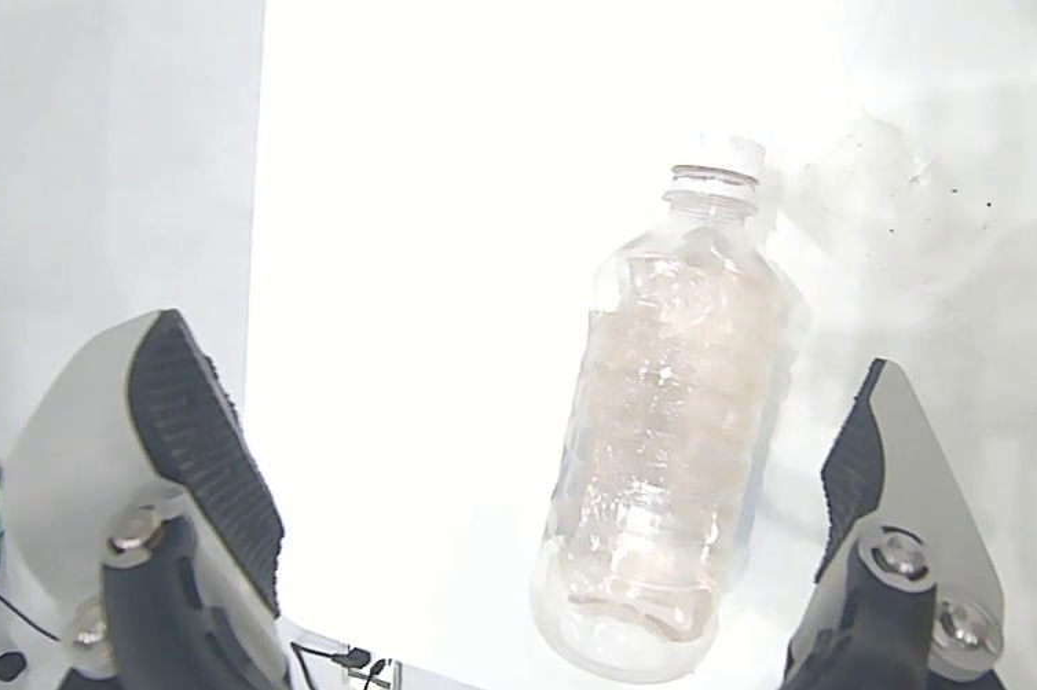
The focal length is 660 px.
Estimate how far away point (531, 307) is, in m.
0.283
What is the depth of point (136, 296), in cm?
119.4
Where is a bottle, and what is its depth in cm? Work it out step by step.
Location: (688, 315)
Edge pixels: (612, 676), (724, 139)
Apparent span = sqrt((724 - 612)^2 + (676 - 139)^2) = 549 px
Real span: about 18.1 cm
Depth = focal length * real span / apparent span = 660 * 18.1 / 549 = 21.8 cm
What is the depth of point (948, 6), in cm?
22.1
